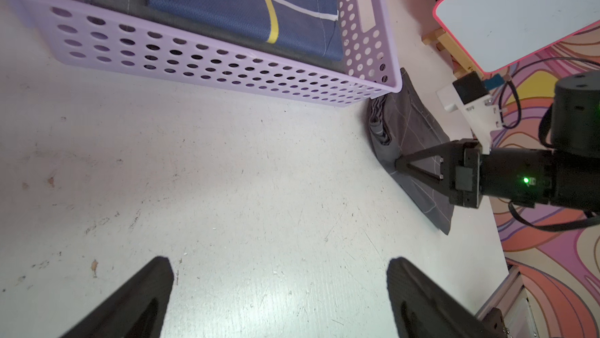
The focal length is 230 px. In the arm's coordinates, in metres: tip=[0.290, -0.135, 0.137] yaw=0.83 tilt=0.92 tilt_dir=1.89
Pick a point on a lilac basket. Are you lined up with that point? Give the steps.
Lilac basket: at (92, 37)
Spot straight below the gripper: (199, 243)
Gap right in the image ≈ -0.090 m
Gap up in the image ≈ 0.119 m
Image right, in the arm's axes = (cos(yaw), sin(yaw)) = (cos(0.83), sin(0.83)) = (0.675, 0.738)
Image up, in the arm's axes = (-sin(yaw), cos(yaw)) = (-0.738, 0.675)
Move = gap right * image right + gap up * image up = -0.090 * (0.675, 0.738) + 0.119 * (-0.738, 0.675) = (-0.149, 0.014) m
Goal = tip + move = (0.290, -0.135) + (-0.149, 0.014) = (0.141, -0.121) m
Distance to move = sqrt((-0.149)^2 + 0.014^2) = 0.150 m
Lined up (within 0.02 m)? 0.150 >= 0.02, so no
